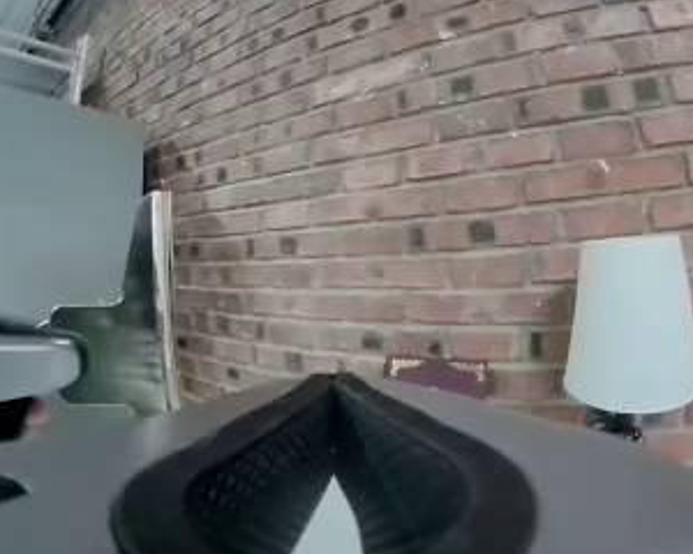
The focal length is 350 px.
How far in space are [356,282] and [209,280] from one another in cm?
38.9

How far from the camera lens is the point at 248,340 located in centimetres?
75.9

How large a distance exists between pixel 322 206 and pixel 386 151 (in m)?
0.16

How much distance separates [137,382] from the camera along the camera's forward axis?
0.18 metres

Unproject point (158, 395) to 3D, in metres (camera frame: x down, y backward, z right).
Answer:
(0.071, -0.184, -0.105)

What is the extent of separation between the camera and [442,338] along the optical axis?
0.56 metres

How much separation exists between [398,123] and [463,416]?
1.794 feet

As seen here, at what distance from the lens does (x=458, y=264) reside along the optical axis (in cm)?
53.3

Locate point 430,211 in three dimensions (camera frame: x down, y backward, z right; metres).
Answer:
(-0.102, -0.542, 0.135)

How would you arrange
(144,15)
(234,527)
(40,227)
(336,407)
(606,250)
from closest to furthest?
(234,527) → (336,407) → (606,250) → (40,227) → (144,15)

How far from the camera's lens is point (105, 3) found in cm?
104.7

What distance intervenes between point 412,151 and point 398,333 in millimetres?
305

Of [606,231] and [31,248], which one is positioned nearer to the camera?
[606,231]

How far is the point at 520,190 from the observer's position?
47.5cm

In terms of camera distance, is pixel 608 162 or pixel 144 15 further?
pixel 144 15

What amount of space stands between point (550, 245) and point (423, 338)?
0.24 m

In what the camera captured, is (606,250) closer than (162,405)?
No

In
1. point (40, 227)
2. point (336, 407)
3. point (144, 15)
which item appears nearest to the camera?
point (336, 407)

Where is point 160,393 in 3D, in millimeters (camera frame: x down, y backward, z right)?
(69, -184, -103)

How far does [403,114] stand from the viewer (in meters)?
0.54

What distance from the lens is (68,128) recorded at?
1.982ft

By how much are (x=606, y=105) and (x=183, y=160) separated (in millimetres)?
905

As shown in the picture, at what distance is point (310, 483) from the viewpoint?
10.2cm
